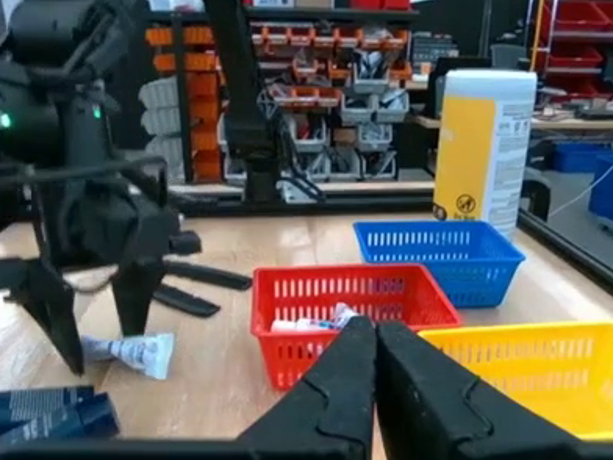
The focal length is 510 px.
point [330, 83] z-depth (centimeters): 241.3
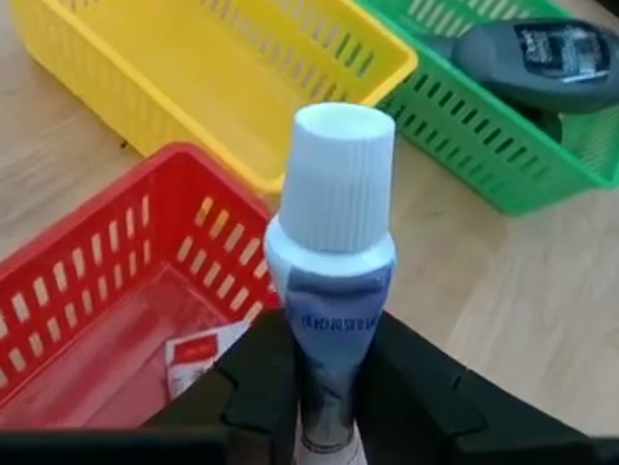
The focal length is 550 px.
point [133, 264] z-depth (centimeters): 18.8
